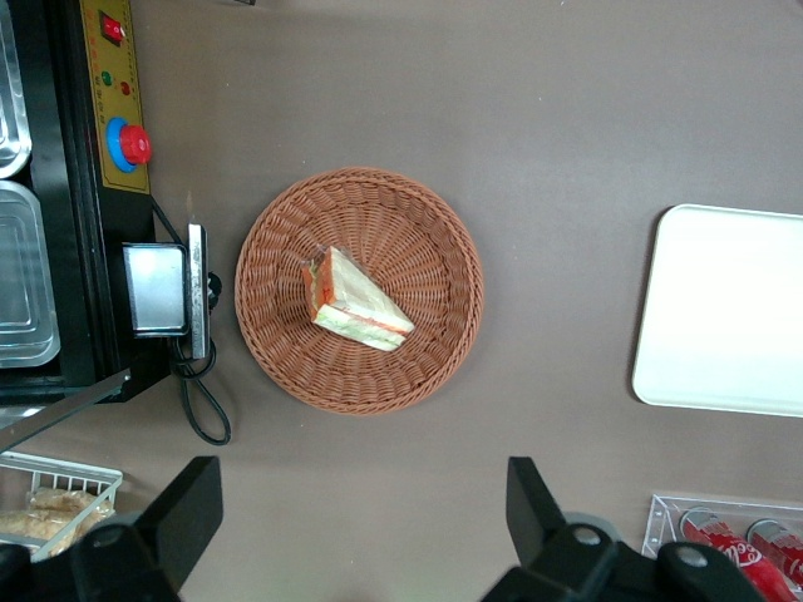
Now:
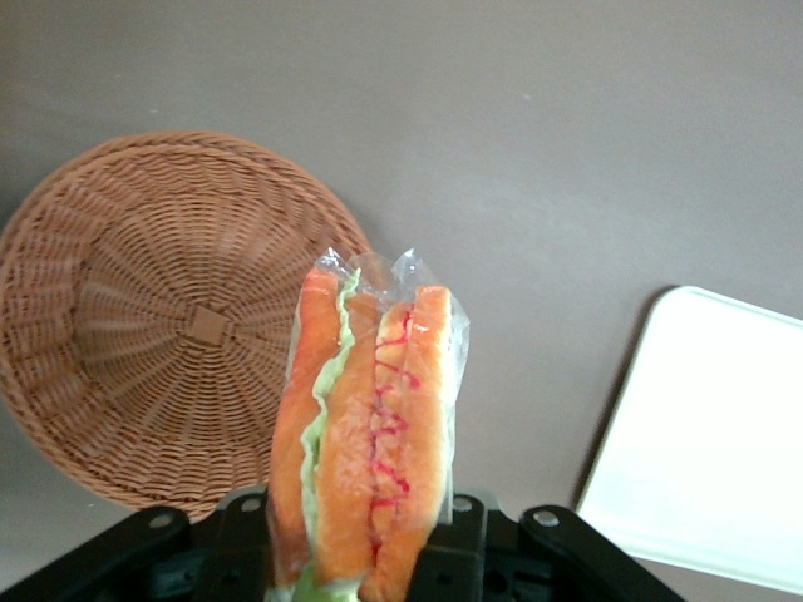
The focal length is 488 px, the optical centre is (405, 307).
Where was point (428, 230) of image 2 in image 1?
[490, 201]
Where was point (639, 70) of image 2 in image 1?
[615, 63]
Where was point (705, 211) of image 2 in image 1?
[684, 148]
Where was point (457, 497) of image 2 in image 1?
on the gripper
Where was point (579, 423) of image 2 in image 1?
[621, 317]
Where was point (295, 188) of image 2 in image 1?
[406, 190]
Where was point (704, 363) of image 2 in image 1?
[706, 257]
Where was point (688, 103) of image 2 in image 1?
[655, 77]
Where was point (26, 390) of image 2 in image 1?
[264, 347]
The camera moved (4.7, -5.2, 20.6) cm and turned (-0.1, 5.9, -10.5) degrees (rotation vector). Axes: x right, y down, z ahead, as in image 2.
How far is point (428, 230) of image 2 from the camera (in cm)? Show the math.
Match in image 1: (490, 201)
Lens distortion: small
Corrected for the turn = (490, 201) rotated by (0.1, -5.9, 10.5) degrees = (457, 214)
Parallax in x = 457 - 428 = 29 px
Pixels from centre = 457 - 405 = 52 px
Depth = (focal length * move right - pixels from centre * move ahead) / parallax = (488 * 4.7 - 52 * 20.6) / 29 = (2293.6 - 1071.2) / 29 = 1222.4 / 29 = 42.2 cm
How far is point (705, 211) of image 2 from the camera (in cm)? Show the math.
Match in image 1: (684, 148)
Lens distortion: small
Corrected for the turn = (684, 148) rotated by (0.1, -5.9, 10.5) degrees = (644, 202)
Parallax in x = 644 - 705 = -61 px
Pixels from centre = 644 - 405 = 239 px
Depth = (focal length * move right - pixels from centre * move ahead) / parallax = (488 * 4.7 - 239 * 20.6) / (-61) = (2293.6 - 4923.4) / (-61) = -2629.8 / (-61) = 43.1 cm
